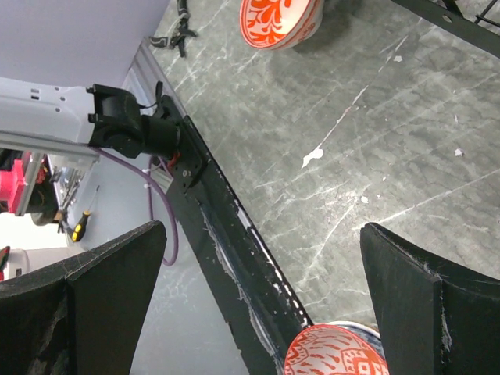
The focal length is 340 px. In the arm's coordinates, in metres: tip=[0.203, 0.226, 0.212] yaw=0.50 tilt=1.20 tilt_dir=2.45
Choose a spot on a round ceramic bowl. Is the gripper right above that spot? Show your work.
Round ceramic bowl: at (280, 23)
Where the gripper would land: (427, 238)
Offset right in the picture ≈ -0.147 m
Offset up in the picture ≈ 0.264 m
Picture right, in the arm's axes = (cos(yaw), sin(yaw)) = (cos(0.50), sin(0.50)) = (0.878, 0.479)
Picture up, in the arm's axes = (-sin(yaw), cos(yaw)) = (-0.479, 0.878)
Move = offset right × picture right + offset up × picture up = -0.147 × (0.878, 0.479) + 0.264 × (-0.479, 0.878) = (-0.256, 0.161) m
Goal = tip + move = (0.203, 0.226) + (-0.256, 0.161) = (-0.053, 0.387) m
Length of the move = √((-0.256)² + 0.161²) = 0.302 m
Lined up (within 0.02 m)? 0.302 ≥ 0.02, so no
